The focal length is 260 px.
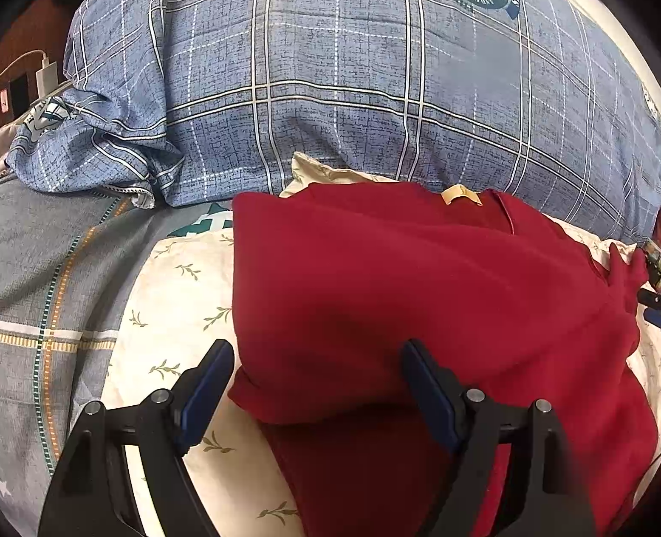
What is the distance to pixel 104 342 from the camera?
14.1 cm

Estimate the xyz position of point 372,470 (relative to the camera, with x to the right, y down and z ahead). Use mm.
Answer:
(20, 89, 90)

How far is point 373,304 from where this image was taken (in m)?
0.127

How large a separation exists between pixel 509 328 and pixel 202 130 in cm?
31.1

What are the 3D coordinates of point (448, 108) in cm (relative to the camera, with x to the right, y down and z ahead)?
(12.2, -16.3, 21.1)

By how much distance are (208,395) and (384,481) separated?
0.278 feet

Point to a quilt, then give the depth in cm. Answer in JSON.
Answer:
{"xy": [352, 101], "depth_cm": 21.0}

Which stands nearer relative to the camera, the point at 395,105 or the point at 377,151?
the point at 395,105

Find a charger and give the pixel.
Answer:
(46, 77)

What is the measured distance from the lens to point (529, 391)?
0.107m

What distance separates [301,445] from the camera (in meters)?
0.097

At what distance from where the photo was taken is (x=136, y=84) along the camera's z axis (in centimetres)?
16.3

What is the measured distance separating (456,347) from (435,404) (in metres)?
0.055

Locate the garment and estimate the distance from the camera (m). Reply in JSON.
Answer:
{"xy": [416, 301], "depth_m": 0.130}

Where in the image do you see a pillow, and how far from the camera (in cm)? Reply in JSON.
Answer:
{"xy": [178, 301], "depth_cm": 15.8}

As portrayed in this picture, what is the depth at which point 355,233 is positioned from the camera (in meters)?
0.150

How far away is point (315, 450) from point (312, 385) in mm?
32

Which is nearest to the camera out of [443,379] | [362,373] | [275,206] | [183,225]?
[443,379]

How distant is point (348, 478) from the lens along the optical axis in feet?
0.286

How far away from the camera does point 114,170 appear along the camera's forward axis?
0.572 feet

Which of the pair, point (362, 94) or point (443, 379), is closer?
point (443, 379)
